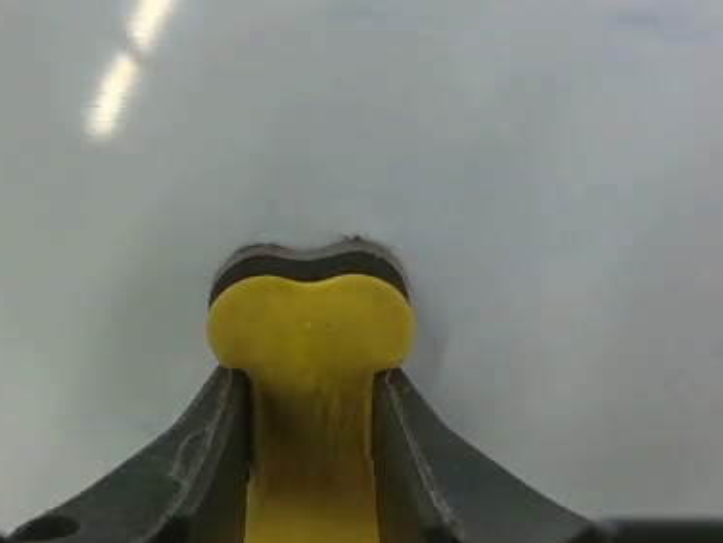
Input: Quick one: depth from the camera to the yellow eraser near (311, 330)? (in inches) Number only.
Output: 5.2
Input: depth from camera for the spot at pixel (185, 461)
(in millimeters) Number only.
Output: 94
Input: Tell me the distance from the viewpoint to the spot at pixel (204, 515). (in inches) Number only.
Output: 3.2
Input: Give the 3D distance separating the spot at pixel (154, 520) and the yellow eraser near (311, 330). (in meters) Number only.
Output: 0.060
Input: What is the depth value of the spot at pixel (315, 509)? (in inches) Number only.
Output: 5.6
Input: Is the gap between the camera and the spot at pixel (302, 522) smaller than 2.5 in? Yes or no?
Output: no
